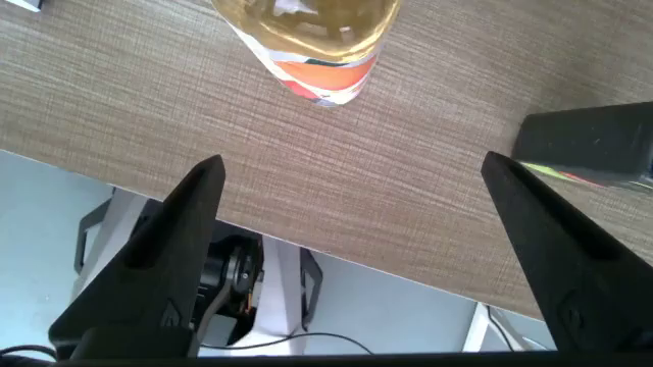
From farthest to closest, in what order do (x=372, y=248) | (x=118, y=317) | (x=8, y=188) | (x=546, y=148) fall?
1. (x=8, y=188)
2. (x=372, y=248)
3. (x=546, y=148)
4. (x=118, y=317)

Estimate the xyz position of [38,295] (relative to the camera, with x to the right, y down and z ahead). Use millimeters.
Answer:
(-919, 364, 1044)

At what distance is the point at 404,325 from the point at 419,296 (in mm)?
111

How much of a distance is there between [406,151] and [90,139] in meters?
0.23

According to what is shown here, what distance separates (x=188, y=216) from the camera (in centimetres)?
9.1

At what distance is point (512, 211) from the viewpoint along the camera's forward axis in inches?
4.20

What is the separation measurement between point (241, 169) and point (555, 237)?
0.20 m

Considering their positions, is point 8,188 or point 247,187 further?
point 8,188

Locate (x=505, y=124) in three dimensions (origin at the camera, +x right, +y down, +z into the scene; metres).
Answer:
(0.129, -0.041, 0.239)

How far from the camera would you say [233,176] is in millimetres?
241

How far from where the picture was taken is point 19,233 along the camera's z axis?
102.9 cm

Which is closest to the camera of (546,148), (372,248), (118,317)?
(118,317)

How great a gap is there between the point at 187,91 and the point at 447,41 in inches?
7.31

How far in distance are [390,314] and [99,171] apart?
1.01 meters

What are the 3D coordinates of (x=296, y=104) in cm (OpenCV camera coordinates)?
(-2.1, -5.4, 23.5)

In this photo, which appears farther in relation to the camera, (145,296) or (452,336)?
(452,336)

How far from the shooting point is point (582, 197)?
9.71 inches

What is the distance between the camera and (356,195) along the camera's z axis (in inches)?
9.61

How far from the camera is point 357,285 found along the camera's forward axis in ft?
3.46

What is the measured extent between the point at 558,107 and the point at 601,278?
21.4 cm

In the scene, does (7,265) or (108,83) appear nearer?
(108,83)

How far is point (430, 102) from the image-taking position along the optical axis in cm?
23.6

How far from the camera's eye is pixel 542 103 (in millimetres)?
238
